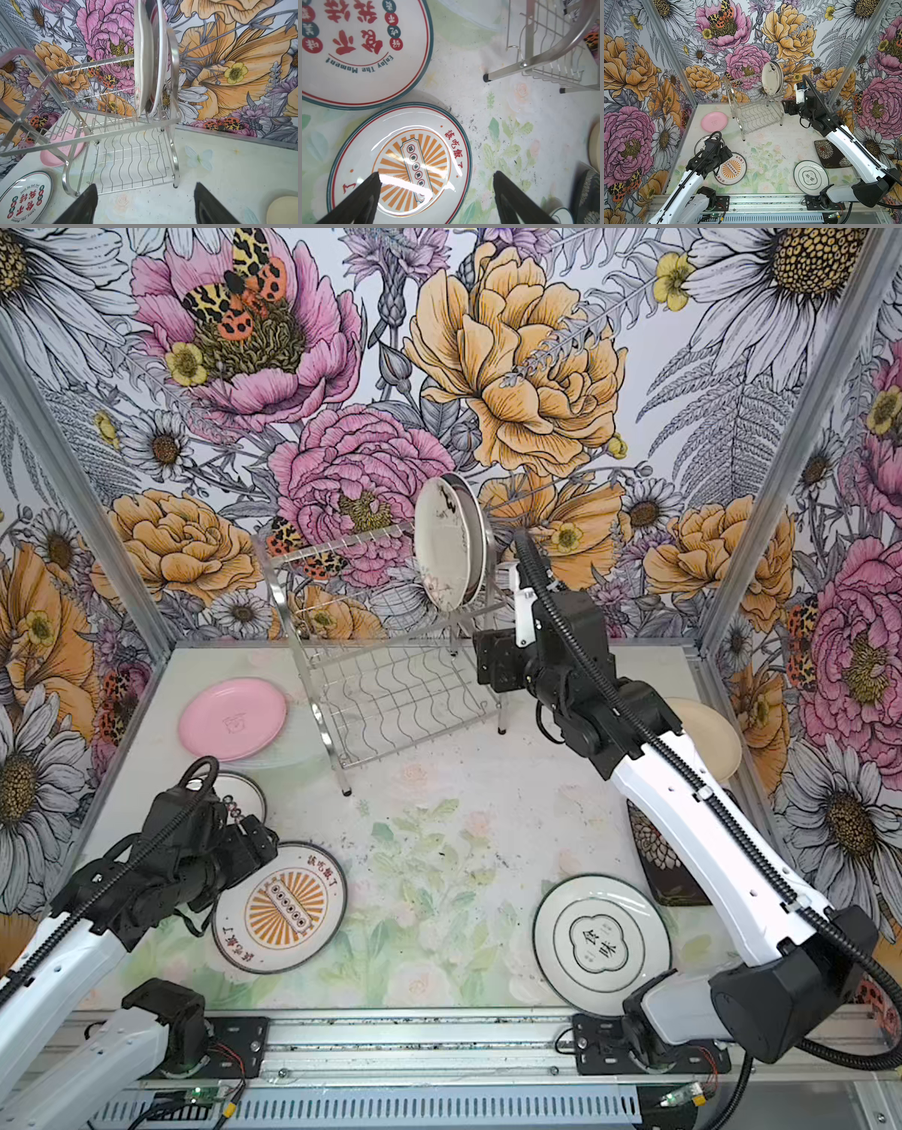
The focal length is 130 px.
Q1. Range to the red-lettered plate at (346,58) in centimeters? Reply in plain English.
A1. The distance from the camera to the red-lettered plate at (346,58) comes out to 14.3 cm.

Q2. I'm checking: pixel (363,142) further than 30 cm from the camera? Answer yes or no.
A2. no

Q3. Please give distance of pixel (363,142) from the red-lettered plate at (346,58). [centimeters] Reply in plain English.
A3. The distance from pixel (363,142) to the red-lettered plate at (346,58) is 10.2 cm.

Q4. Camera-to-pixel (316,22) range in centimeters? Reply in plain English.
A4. Pixel (316,22) sits 12.6 cm from the camera.

